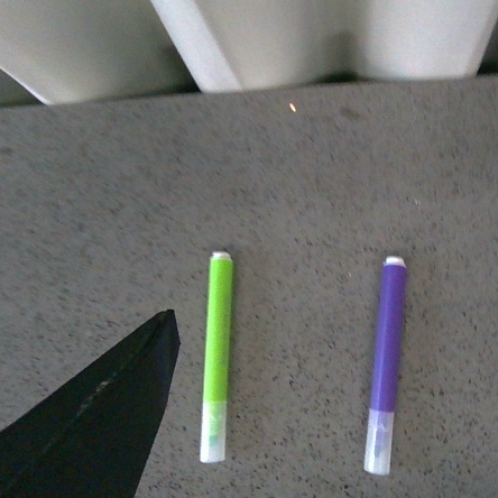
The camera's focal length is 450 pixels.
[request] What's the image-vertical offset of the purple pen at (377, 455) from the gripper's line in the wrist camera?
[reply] down 17.3 centimeters
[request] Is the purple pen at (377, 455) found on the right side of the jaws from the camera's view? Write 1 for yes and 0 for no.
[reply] 1
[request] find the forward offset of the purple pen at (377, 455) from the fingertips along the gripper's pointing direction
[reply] 8.4 centimeters
